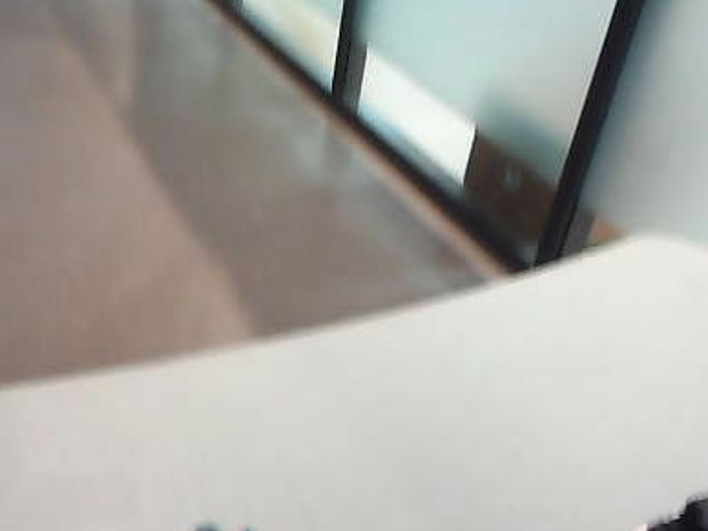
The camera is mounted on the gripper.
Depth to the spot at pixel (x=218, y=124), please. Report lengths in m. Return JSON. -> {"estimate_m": 2.42}
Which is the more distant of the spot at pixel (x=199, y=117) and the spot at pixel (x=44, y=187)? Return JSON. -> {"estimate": "spot at pixel (x=199, y=117)"}
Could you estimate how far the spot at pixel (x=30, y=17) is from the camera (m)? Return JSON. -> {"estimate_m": 2.93}
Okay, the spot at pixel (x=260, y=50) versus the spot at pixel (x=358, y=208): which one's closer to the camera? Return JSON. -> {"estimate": "spot at pixel (x=358, y=208)"}
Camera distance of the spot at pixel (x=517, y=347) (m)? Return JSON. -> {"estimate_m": 0.54}
